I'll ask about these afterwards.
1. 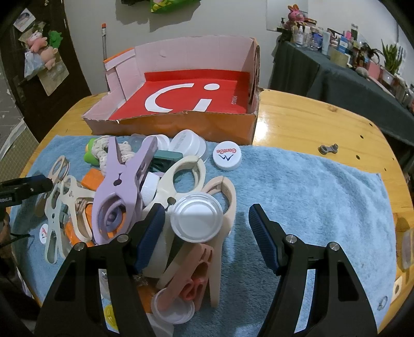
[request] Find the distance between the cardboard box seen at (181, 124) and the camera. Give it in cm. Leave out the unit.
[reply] 17.4
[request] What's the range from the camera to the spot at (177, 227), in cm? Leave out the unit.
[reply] 10.8
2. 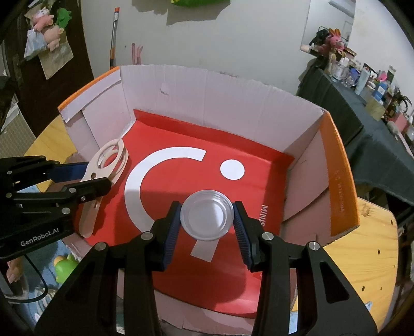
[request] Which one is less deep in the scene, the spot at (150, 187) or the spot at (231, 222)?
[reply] spot at (231, 222)
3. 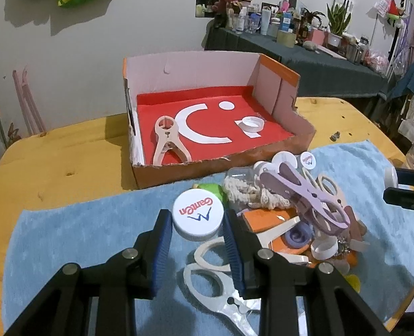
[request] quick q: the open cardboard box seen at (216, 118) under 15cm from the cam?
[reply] No.
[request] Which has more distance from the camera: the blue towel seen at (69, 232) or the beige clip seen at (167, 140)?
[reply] beige clip
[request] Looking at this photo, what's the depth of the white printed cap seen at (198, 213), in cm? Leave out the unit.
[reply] 11.6
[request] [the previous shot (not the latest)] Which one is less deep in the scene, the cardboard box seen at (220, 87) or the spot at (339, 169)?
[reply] spot at (339, 169)
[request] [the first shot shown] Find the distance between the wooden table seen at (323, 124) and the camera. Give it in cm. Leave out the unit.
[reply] 22.5
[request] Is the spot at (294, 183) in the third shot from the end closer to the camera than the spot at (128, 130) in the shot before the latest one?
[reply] Yes.
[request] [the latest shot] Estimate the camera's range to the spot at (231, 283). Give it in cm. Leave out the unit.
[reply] 16.7
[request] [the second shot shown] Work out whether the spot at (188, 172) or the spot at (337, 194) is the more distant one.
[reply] spot at (188, 172)
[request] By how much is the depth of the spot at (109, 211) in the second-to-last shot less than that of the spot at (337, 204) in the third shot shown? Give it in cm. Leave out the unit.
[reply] 3.5
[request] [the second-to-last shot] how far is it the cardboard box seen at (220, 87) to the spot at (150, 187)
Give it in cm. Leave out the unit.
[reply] 14.2
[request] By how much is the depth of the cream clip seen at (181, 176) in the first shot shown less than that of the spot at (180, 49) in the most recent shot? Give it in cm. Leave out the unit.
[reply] 91.5
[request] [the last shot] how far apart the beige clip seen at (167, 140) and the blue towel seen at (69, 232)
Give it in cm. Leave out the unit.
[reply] 18.1
